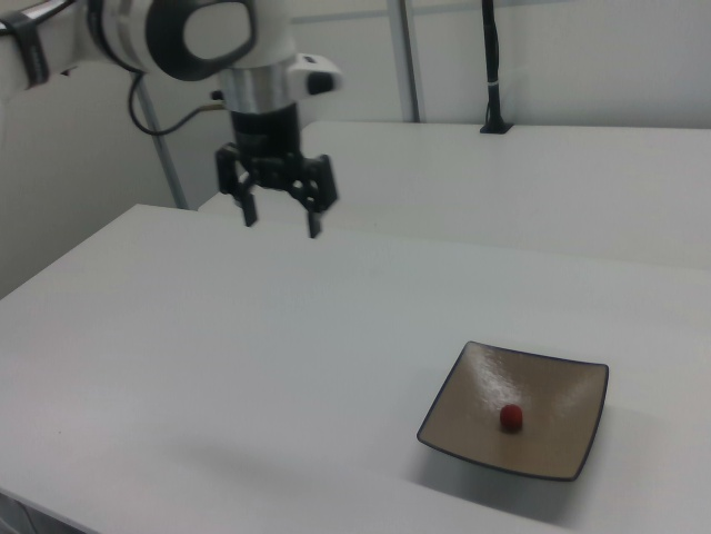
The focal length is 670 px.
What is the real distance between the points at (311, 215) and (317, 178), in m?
0.055
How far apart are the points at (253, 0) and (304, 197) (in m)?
0.225
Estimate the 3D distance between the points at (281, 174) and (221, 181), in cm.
9.4
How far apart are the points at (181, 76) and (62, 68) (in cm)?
12.3
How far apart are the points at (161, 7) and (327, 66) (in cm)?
20.0
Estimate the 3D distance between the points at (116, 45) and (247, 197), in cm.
25.5
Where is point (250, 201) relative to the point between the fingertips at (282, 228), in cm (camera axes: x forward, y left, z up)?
0.2, 4.0, 3.3
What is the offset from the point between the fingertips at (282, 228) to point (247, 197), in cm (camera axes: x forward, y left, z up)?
-0.6, 4.3, 3.8
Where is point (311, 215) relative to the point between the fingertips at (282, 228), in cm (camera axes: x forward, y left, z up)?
-4.4, -3.9, 1.3
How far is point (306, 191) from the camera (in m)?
0.801
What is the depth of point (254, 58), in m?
0.677
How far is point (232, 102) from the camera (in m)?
0.709
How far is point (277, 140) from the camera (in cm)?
73.7
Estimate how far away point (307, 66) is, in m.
0.712
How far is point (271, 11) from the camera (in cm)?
66.0
